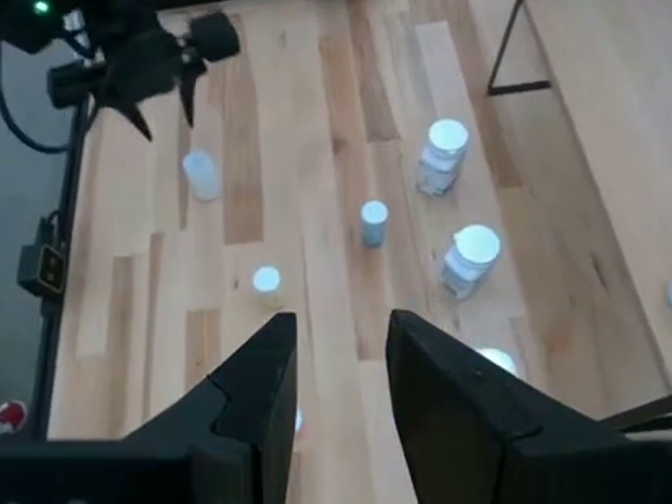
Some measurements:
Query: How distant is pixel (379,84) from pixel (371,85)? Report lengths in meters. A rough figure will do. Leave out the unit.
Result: 0.01
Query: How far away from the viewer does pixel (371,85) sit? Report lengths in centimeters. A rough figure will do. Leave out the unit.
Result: 69
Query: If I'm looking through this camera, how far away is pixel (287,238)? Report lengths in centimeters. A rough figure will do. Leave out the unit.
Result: 60
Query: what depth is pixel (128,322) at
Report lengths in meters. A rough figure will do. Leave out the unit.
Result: 0.56
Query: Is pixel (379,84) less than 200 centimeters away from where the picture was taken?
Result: yes
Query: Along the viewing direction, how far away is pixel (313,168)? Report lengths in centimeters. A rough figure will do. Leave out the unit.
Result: 64
